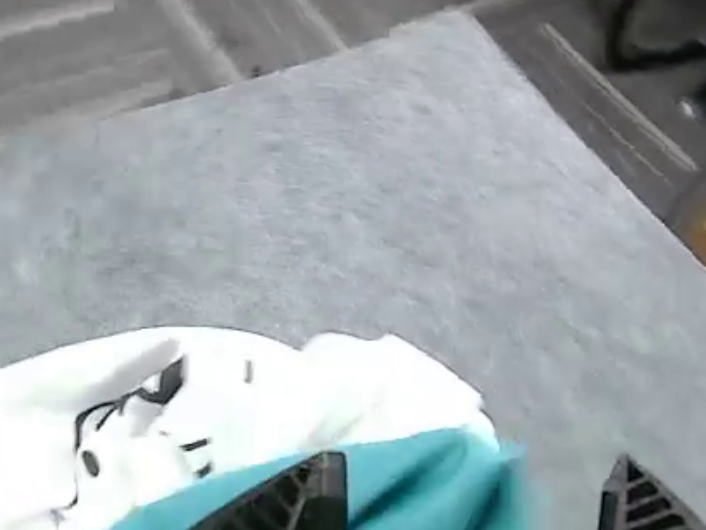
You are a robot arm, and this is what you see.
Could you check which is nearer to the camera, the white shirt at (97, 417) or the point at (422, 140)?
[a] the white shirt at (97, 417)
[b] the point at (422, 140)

[a] the white shirt at (97, 417)

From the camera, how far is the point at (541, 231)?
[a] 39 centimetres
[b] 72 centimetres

[a] 39 centimetres

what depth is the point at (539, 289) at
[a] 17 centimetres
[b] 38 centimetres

[b] 38 centimetres

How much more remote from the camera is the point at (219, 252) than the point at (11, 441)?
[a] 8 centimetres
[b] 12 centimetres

[a] 8 centimetres

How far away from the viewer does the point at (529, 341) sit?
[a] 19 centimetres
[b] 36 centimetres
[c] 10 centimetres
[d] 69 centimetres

[b] 36 centimetres

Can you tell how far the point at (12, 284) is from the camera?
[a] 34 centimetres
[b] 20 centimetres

[a] 34 centimetres

